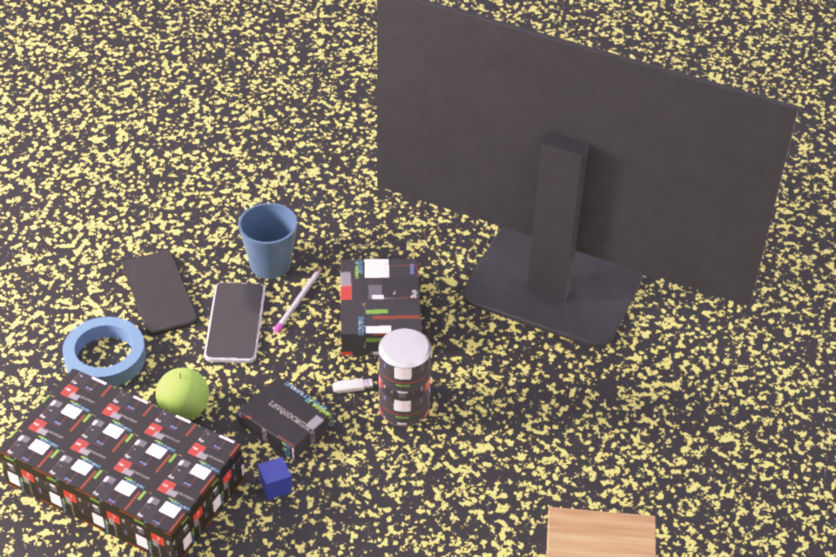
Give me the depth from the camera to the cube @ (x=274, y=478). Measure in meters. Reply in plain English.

Looks like 1.95 m.

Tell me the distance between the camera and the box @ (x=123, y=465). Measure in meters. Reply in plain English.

It's 1.92 m away.

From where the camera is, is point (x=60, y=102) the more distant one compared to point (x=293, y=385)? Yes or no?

yes

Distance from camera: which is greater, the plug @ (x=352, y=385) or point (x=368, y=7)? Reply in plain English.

Point (x=368, y=7), it's more distant.

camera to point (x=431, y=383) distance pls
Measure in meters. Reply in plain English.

Estimated at 2.11 m.

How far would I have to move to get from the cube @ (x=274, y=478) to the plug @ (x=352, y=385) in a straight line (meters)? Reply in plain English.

Estimated: 0.20 m.

